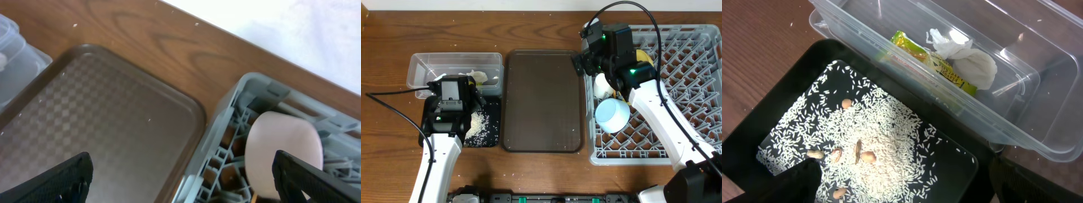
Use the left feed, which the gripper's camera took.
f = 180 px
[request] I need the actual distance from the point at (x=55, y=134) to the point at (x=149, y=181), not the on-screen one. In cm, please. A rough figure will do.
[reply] approx 18 cm
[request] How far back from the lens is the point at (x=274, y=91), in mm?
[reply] Depth: 261 mm.
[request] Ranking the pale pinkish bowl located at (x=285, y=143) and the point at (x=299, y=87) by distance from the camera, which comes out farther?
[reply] Farther: the point at (x=299, y=87)
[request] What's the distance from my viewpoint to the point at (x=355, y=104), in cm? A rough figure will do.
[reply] 37 cm or so.
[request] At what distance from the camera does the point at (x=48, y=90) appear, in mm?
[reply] Around 329 mm.
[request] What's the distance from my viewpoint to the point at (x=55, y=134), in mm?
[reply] About 302 mm from the camera.
